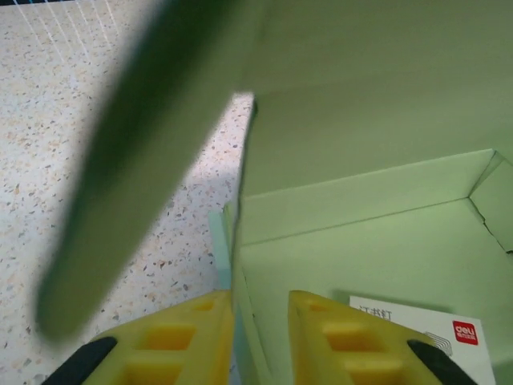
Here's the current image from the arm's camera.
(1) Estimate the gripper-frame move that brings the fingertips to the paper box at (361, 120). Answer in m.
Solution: You'd move 0.033m to the right, 0.047m up and 0.036m forward.
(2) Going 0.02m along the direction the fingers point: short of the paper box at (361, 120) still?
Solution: yes
